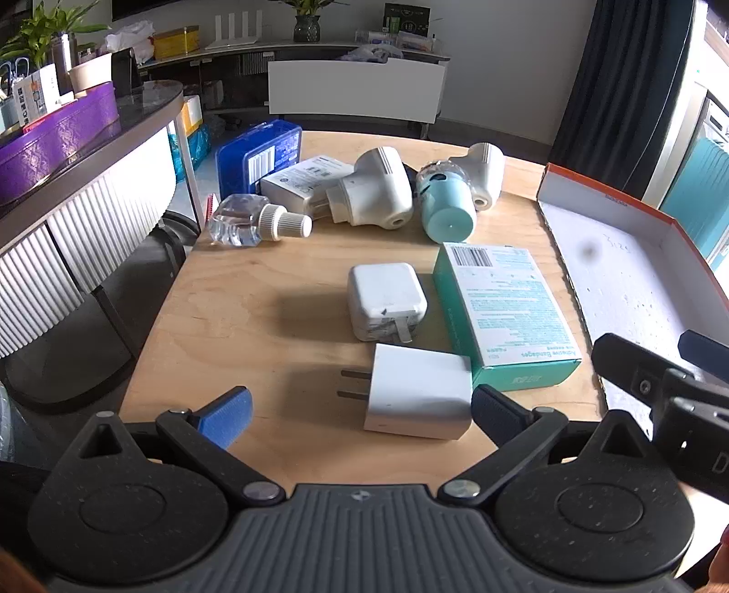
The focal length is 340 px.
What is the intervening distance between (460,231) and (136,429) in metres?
0.234

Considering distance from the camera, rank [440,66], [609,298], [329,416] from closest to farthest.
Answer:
[329,416] → [609,298] → [440,66]

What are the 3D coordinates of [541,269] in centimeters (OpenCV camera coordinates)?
(15.6, -3.9, 26.7)

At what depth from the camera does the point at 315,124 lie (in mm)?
1320

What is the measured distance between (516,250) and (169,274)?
0.760 meters

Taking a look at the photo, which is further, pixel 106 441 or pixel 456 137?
pixel 456 137

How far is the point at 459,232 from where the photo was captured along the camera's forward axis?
0.243 m

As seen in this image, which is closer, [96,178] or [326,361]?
[326,361]

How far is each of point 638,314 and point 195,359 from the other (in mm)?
363

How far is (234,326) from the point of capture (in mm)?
199

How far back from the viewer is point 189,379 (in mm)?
170

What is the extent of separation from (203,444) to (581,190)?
41.7 cm

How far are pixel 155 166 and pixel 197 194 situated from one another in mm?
222

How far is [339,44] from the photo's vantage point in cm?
91.0

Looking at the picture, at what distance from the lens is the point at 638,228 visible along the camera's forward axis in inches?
12.72

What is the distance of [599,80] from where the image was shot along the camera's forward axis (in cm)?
89.8

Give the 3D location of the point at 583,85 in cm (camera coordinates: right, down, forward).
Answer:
(96.6, -100.1, 100.7)

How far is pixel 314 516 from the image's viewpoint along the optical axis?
53 millimetres

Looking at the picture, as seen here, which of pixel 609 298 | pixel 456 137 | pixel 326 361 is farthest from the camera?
pixel 456 137

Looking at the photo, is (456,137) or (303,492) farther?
(456,137)

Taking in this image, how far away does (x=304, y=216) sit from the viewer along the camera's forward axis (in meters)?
0.232

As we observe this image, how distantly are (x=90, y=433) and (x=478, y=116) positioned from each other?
1764 millimetres

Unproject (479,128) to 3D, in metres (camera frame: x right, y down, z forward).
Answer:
(0.568, -0.904, 1.427)
